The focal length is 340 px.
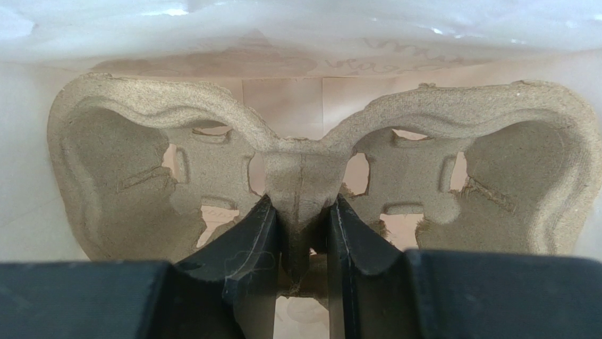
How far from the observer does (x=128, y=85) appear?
11.1 cm

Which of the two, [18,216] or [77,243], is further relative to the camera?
[77,243]

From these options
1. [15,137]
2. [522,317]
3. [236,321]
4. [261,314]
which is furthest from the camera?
[15,137]

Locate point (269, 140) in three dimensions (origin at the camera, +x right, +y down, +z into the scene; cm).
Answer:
(-1.0, -0.9, 10.9)

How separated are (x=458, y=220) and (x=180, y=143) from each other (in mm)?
134

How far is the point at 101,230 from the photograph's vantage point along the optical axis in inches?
5.67

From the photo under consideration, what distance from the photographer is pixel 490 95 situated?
0.337 ft

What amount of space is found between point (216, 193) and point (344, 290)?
94 millimetres

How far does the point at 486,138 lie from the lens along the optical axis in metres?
0.145

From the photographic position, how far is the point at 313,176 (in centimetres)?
11.1

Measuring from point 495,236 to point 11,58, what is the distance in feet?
0.657

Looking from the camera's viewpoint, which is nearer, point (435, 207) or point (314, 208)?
point (314, 208)

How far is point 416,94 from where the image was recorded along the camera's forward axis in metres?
0.103

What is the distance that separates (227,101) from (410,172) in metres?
0.091

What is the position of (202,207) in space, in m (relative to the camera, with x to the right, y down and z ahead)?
(-0.047, 0.018, 0.165)

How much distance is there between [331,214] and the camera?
11.5cm

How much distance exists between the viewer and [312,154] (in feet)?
0.355

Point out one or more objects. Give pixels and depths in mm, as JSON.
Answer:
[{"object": "carrier", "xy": [302, 169], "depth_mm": 111}]
